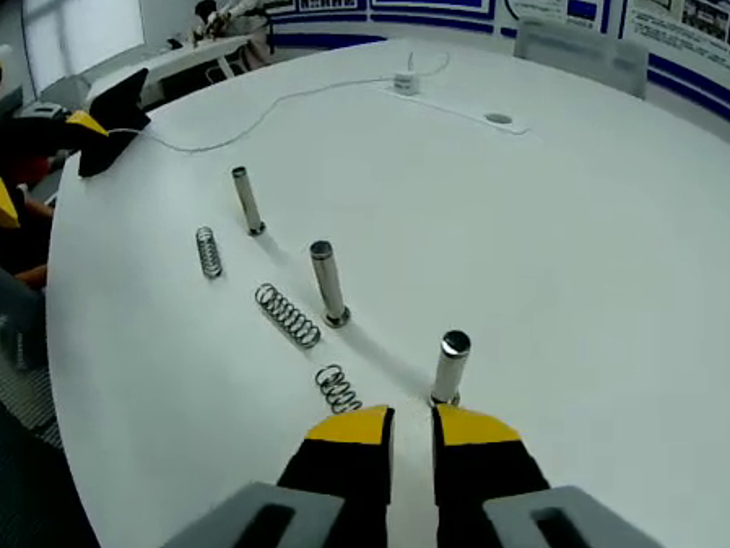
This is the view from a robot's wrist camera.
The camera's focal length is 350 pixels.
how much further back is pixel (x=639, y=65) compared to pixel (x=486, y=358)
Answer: Roughly 439mm
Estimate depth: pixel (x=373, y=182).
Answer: Roughly 316mm
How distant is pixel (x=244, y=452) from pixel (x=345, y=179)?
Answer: Roughly 254mm
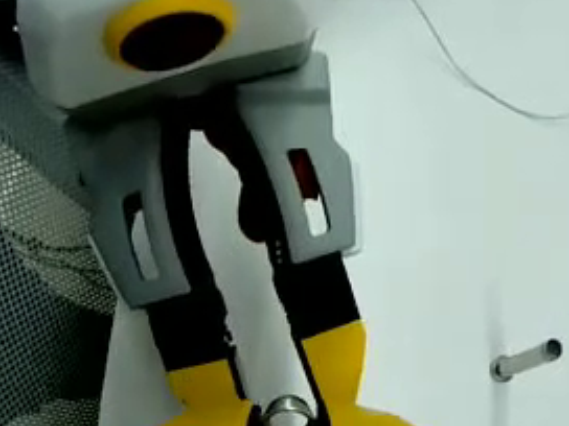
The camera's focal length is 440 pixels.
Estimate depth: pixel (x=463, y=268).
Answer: Roughly 266mm
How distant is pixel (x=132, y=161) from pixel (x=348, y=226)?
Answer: Roughly 68mm
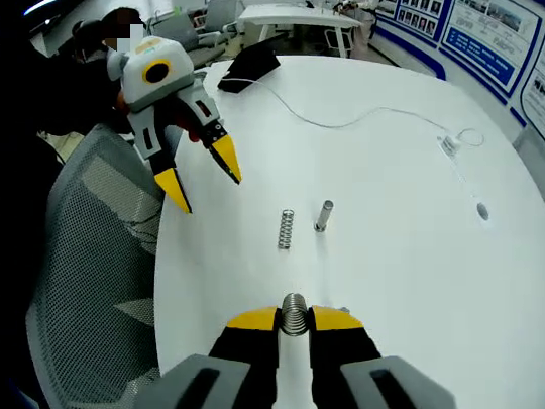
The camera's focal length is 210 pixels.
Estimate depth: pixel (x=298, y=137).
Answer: Roughly 376mm
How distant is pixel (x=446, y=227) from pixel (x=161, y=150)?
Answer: Roughly 414mm
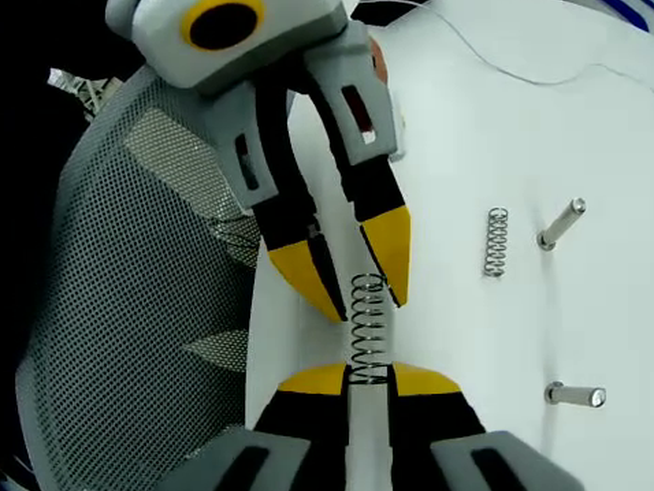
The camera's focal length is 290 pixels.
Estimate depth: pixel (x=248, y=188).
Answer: Roughly 126mm
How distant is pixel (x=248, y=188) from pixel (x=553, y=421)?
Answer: Roughly 241mm
